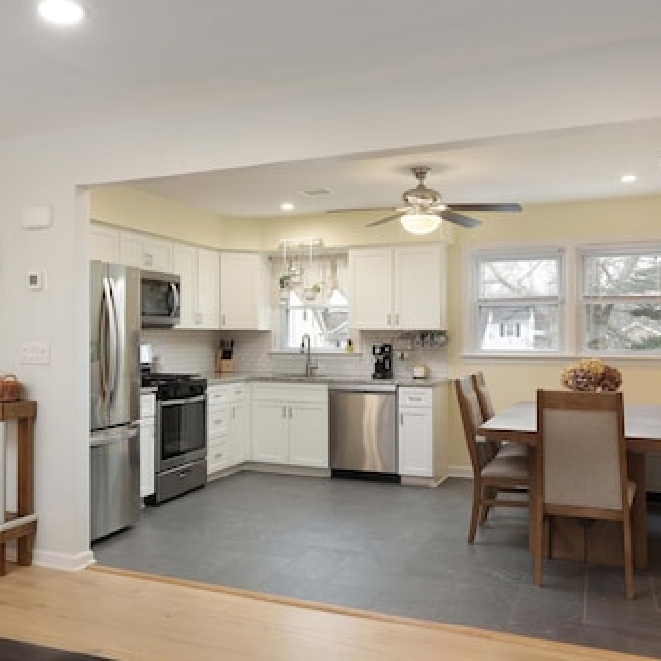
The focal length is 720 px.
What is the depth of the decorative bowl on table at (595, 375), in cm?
434.6
